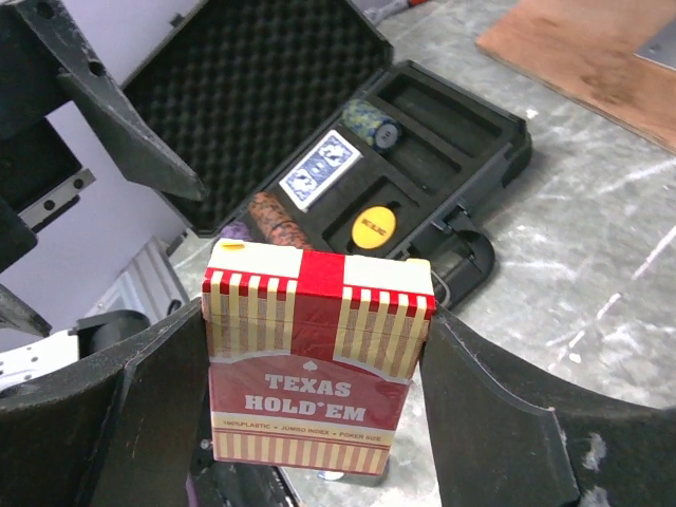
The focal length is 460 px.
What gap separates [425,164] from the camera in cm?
48.0

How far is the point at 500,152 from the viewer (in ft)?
1.357

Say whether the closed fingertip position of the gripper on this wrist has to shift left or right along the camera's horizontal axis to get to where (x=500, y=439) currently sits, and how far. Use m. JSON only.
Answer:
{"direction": "right", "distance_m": 0.033}

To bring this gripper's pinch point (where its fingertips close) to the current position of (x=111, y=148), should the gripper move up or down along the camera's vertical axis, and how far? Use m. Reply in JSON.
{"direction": "up", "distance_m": 0.075}

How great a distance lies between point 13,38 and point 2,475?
238 mm

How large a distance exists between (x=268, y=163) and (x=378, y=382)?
18.78 inches

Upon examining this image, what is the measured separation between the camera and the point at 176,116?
577 mm

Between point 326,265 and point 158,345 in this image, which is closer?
point 158,345

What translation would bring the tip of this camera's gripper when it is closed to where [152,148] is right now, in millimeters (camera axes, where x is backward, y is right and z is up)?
(-76, -85, 70)

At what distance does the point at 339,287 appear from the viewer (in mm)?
128

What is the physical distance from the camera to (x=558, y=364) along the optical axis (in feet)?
1.177

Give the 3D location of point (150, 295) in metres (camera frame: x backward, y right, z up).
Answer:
(-0.679, -0.279, -0.062)

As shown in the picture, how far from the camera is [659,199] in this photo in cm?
37.5

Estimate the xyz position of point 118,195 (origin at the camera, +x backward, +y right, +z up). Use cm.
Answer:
(-67.8, -32.7, 8.6)

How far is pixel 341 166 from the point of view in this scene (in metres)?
0.504

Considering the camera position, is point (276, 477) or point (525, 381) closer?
point (525, 381)

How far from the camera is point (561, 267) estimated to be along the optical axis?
39.1 cm

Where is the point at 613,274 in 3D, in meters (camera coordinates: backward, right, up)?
(-0.368, 0.221, -0.016)

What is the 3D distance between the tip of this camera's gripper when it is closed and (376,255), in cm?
28.6

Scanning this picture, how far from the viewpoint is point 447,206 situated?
416mm

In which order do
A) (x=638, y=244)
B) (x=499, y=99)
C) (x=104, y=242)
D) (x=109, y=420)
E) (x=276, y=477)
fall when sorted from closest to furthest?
(x=109, y=420) < (x=638, y=244) < (x=276, y=477) < (x=499, y=99) < (x=104, y=242)

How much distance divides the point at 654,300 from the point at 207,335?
34.8cm

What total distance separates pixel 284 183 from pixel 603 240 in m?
0.334

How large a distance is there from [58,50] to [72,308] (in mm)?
627

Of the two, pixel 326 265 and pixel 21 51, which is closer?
pixel 326 265

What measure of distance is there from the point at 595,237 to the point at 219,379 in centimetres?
35.6

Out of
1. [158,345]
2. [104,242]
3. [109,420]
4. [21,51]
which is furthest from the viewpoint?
[104,242]
